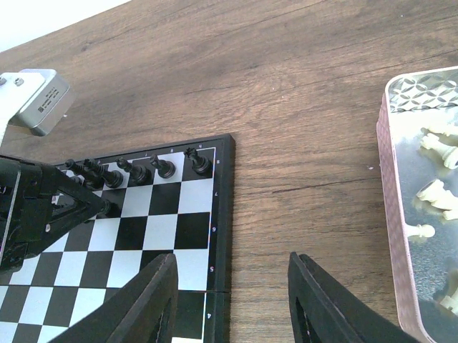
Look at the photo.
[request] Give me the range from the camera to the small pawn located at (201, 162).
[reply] 25 cm.
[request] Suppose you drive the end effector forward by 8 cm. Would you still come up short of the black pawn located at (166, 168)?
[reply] Yes.
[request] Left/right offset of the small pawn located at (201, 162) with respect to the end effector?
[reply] Left: 3 cm.
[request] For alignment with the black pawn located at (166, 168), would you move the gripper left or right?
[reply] Left.
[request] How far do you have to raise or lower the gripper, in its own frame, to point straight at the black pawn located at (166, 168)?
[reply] Down: 4 cm.
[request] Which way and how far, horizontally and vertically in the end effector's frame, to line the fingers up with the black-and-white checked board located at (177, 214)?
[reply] Left: 5 cm / down: 7 cm.
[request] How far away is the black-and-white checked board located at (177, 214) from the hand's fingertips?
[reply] 16 cm.
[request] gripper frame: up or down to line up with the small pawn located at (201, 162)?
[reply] Down.
